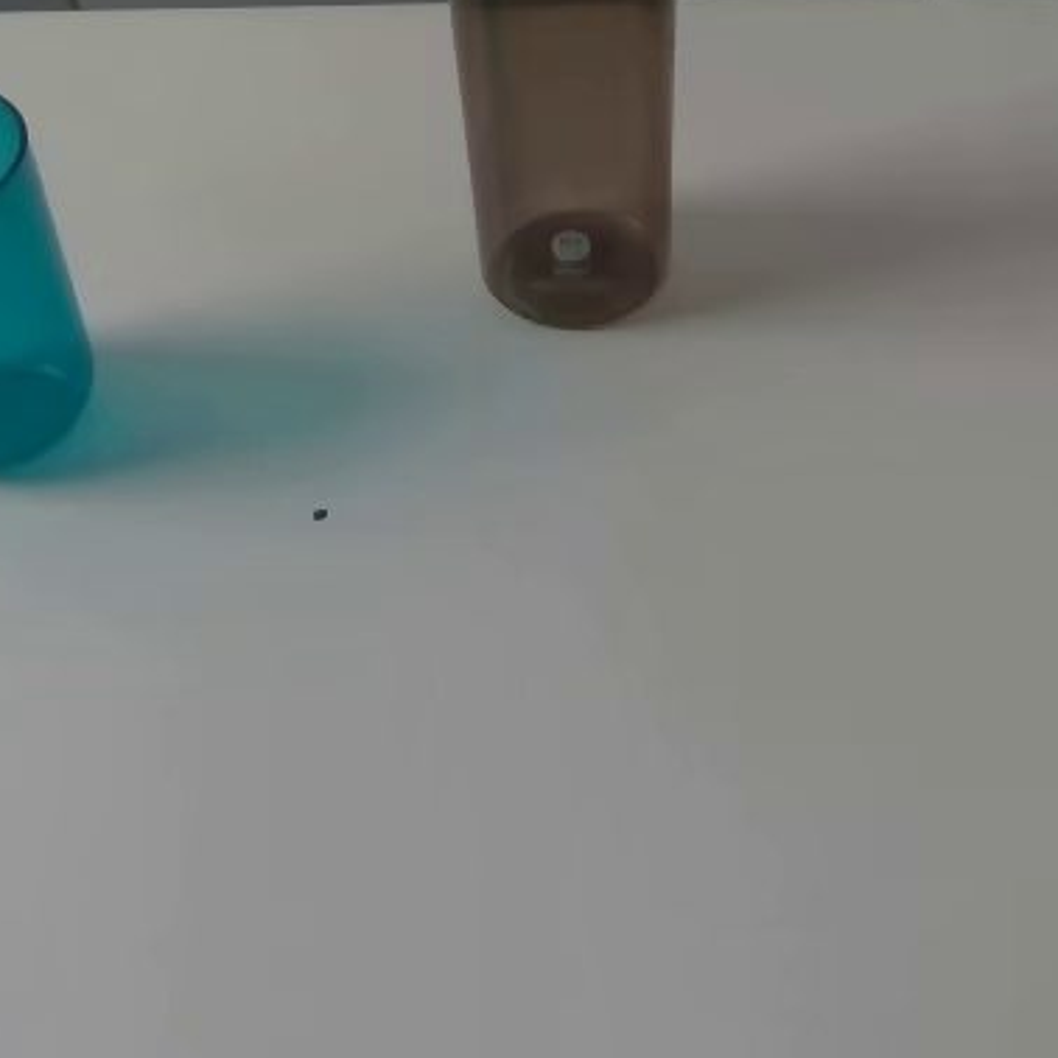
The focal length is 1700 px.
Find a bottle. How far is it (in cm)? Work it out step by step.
Position in the image: (552, 71)
Opposite edges: (457, 67), (673, 67)
Apparent size = 673 - 457 = 216 px
True size ≈ 5.8 cm
Distance = focal length · true size / apparent size = 1700 · 5.8 / 216 = 45.6 cm
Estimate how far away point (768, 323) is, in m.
0.524
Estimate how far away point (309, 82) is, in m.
0.612
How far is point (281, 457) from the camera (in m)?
0.489
